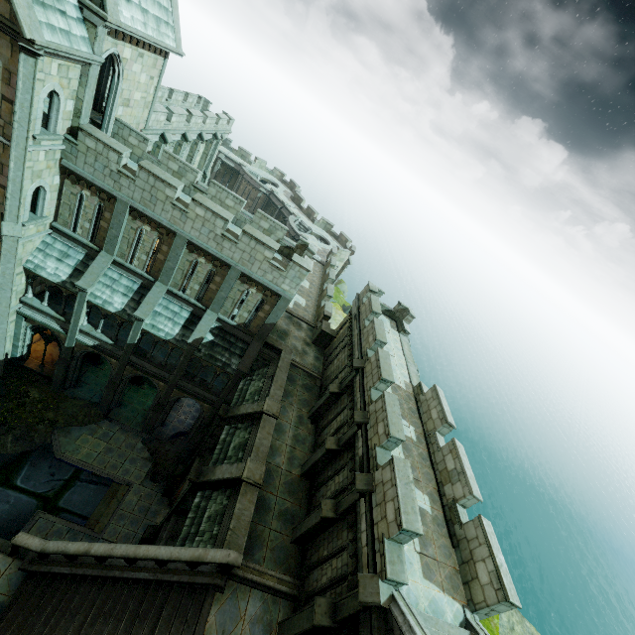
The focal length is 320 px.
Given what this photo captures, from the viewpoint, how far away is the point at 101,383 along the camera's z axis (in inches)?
922

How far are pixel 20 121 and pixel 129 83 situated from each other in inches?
262

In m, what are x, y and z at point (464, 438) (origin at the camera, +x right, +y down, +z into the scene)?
(35.24, 28.83, 75.94)

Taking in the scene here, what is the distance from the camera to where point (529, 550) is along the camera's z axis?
54.5 metres

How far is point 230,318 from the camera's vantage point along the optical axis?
19.5m

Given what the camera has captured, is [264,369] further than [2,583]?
Yes

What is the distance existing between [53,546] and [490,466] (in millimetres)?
88808

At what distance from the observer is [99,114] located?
19688 millimetres

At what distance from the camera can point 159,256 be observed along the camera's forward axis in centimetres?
1767

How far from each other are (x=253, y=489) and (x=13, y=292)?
17.1 m

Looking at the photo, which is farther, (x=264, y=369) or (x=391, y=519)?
(x=264, y=369)

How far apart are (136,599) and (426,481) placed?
34.8 ft

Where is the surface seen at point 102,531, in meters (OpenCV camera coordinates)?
(-11.98, 11.92, 17.70)

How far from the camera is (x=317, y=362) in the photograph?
2228cm

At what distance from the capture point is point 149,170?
15.2 metres

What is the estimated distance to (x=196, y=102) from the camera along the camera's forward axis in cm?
3303

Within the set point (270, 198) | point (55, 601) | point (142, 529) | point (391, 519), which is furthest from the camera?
point (270, 198)

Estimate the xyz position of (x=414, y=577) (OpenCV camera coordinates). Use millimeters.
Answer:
(2754, 7415, 9039)

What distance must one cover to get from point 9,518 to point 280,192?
151 ft

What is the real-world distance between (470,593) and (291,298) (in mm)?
14047

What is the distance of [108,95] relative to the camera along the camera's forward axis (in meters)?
16.4

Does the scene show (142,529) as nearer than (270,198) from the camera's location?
Yes

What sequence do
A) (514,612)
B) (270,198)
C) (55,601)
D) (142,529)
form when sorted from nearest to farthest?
(55,601), (514,612), (142,529), (270,198)
